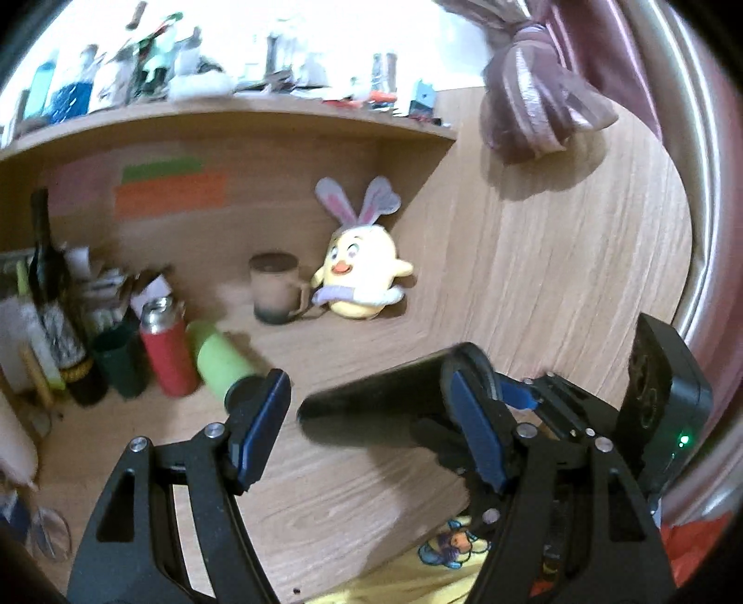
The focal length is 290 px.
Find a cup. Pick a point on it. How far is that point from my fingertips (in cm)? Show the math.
Where the fingertips would meet: at (371, 375), depth ≈ 13.1 cm
Cup: at (279, 292), depth ≈ 48.1 cm
Ahead = object depth − fingertip depth = 48.1 − 13.1 = 35.0 cm
Right of the fingertips ≈ -16.1 cm
Down from the fingertips ≈ -5.0 cm
Distance = √(ahead² + right² + down²) = √(35.0² + (-16.1)² + (-5.0)²) = 38.8 cm
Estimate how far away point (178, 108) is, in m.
0.182
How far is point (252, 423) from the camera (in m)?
0.080
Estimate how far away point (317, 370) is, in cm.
41.5
